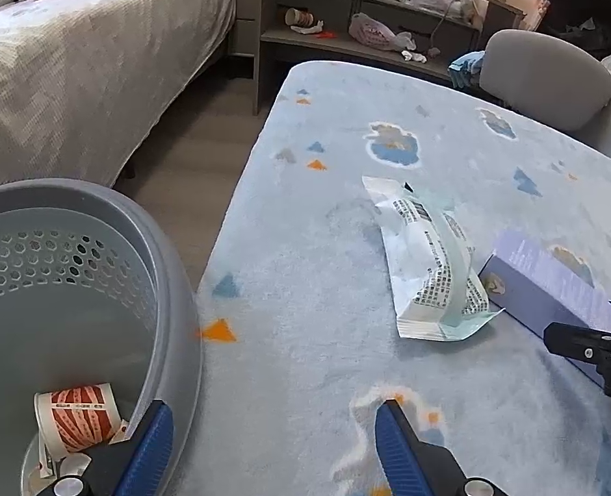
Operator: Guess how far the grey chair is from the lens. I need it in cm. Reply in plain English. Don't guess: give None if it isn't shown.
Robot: The camera is 73.9 centimeters from the grey chair.
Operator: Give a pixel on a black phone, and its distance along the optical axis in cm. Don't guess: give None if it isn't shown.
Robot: None
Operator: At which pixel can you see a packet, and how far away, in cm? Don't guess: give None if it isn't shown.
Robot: column 435, row 272, 20.5 centimeters
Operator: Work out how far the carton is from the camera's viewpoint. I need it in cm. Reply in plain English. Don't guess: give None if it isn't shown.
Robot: About 21.3 centimeters.
